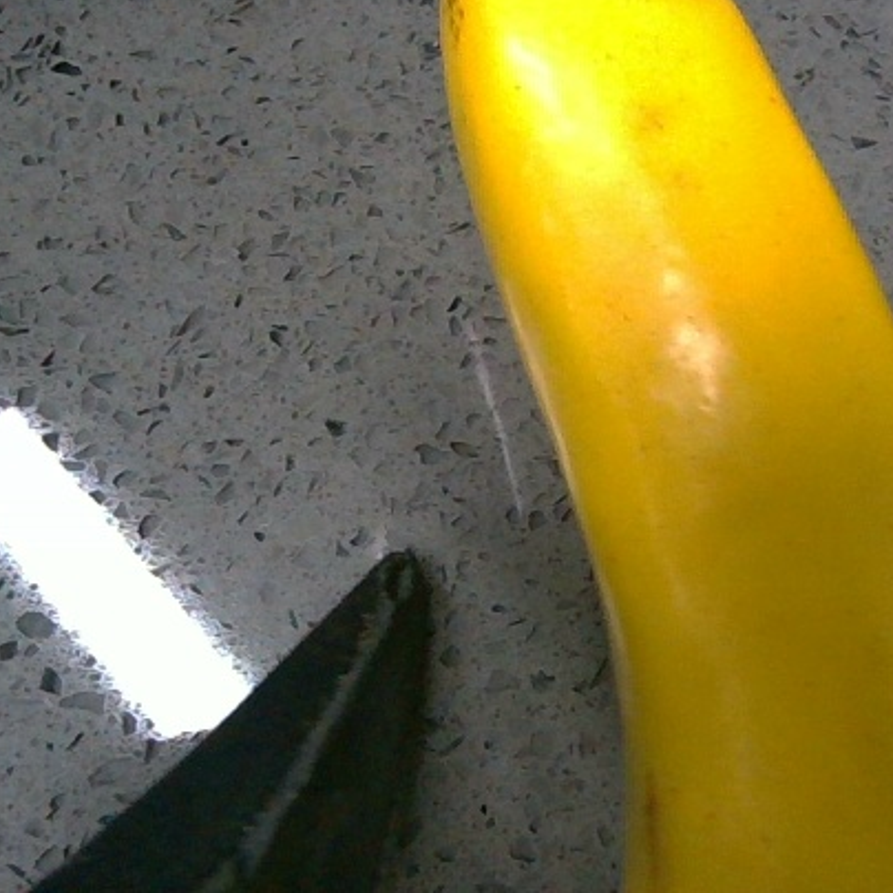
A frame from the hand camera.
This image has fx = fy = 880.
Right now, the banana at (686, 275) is 3.9 centimeters from the gripper tips.
